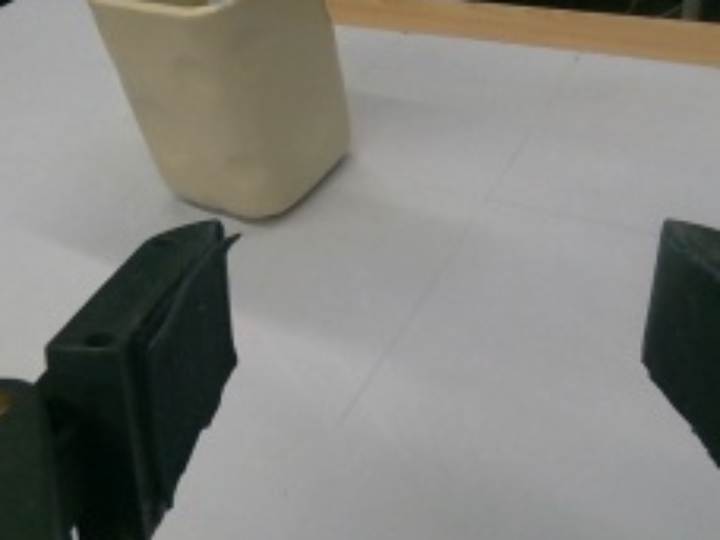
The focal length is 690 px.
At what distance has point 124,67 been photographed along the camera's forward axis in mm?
294

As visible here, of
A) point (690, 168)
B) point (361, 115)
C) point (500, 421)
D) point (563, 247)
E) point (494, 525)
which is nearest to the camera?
point (494, 525)

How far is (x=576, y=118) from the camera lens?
1.162 feet

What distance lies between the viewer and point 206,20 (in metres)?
0.257

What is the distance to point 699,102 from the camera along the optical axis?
348 mm

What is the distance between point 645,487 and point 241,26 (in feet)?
0.708

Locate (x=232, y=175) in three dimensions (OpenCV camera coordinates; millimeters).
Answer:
(-56, -42, 305)

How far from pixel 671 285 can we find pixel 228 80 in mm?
217

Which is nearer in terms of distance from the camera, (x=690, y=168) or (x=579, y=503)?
(x=579, y=503)

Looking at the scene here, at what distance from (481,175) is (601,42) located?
191 millimetres

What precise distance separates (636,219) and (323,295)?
0.138m

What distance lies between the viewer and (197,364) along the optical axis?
0.288 feet

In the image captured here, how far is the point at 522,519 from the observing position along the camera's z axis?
20.6 centimetres

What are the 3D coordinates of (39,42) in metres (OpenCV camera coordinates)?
(-0.254, -0.181, 0.546)

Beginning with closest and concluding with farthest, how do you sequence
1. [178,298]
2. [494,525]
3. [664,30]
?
[178,298] < [494,525] < [664,30]

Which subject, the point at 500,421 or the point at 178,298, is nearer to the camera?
the point at 178,298

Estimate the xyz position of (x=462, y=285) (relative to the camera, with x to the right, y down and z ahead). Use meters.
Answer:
(0.042, 0.006, 0.279)

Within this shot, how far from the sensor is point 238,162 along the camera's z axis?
0.299 m

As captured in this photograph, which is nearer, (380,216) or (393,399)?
(393,399)

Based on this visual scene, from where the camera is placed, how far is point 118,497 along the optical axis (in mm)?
74

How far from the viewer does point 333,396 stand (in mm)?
250

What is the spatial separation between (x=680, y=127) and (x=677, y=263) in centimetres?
27.8

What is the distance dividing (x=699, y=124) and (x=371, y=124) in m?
0.170
